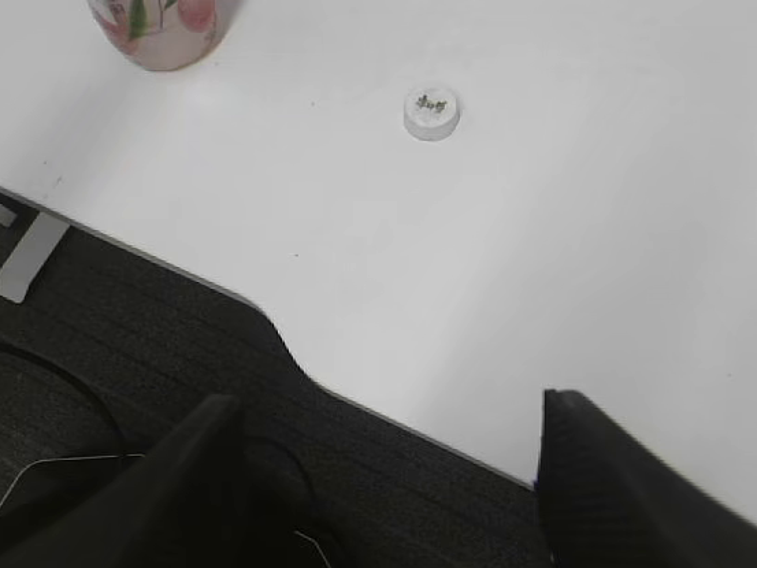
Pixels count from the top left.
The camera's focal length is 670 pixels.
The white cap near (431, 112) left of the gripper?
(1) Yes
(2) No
2
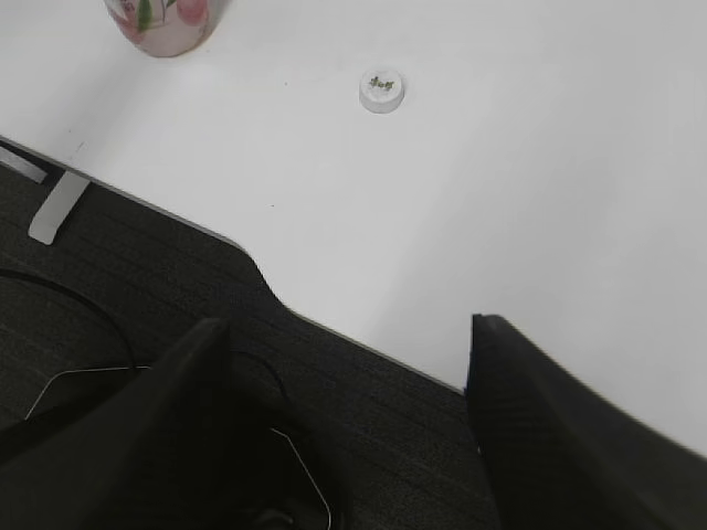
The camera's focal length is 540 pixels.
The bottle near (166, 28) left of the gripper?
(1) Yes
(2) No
1
